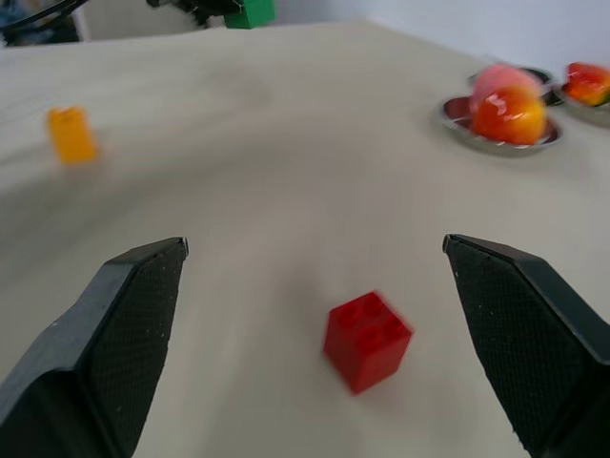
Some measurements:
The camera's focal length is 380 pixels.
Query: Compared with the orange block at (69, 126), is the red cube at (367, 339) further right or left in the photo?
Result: Right.
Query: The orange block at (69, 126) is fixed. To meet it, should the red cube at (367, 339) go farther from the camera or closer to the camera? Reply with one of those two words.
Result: Farther.
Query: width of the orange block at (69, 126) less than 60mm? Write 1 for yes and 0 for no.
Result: 1
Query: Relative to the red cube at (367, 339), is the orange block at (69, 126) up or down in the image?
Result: Up.
